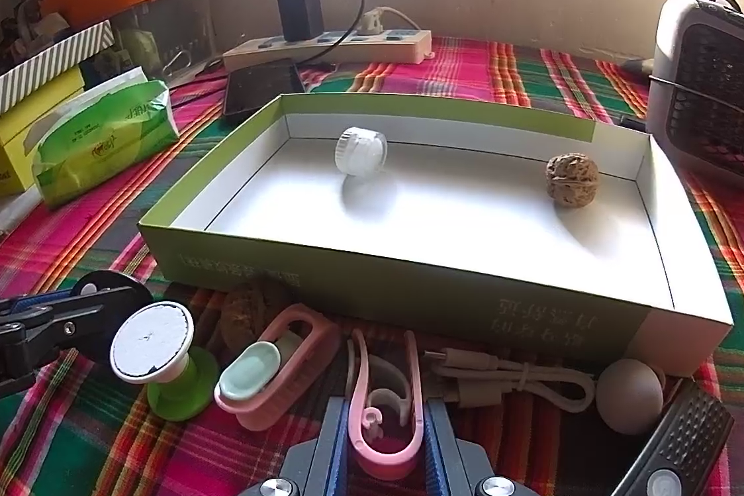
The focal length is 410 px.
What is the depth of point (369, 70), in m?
0.363
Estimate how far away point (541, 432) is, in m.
0.124
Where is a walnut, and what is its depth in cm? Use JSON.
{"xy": [571, 180], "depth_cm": 17.7}
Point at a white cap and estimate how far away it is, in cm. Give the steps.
Pixel: (361, 150)
Edges: (334, 146), (385, 160)
Size in pixels = sqrt((385 - 334)^2 + (160 - 146)^2) = 53 px
True size ≈ 2.9 cm
Depth = focal length * true size / size in pixels = 410 * 2.9 / 53 = 22.4 cm
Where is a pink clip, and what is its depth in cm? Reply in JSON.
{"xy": [388, 427], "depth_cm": 11.8}
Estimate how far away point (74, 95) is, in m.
0.339
